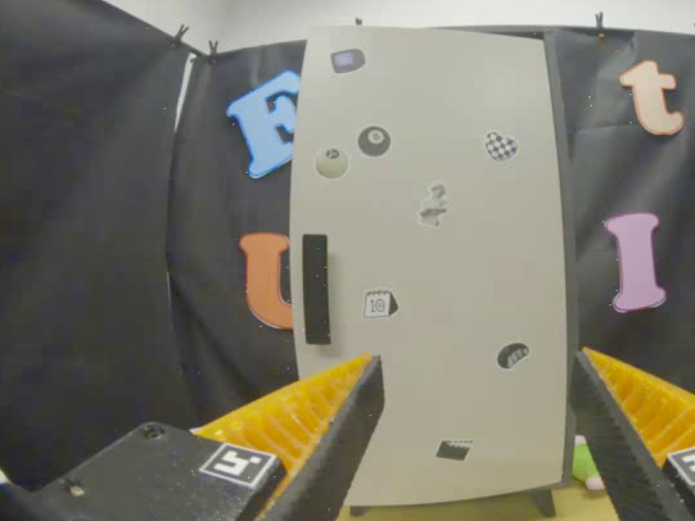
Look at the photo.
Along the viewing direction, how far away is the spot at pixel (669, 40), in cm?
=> 74
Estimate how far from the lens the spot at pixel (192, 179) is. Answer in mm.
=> 1233
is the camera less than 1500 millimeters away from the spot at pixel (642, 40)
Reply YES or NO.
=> YES
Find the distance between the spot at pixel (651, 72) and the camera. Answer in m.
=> 0.78
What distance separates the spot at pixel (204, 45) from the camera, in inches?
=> 51
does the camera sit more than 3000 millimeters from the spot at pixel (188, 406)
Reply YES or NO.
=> NO
